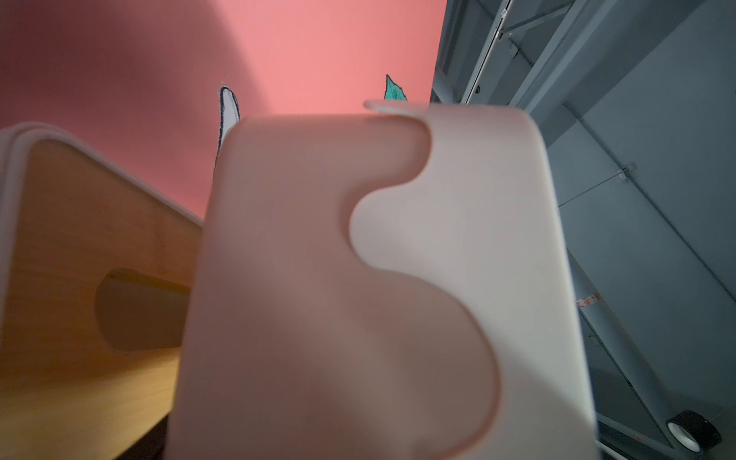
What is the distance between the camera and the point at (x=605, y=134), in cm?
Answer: 210.6 cm
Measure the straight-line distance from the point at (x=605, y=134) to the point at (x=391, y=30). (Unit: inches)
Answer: 102.1 in
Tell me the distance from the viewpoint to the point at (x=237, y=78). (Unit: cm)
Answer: 37.3 cm
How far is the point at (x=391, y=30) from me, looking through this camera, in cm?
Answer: 43.4 cm
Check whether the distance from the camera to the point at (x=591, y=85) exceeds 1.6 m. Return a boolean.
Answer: true
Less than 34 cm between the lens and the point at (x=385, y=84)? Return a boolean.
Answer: false
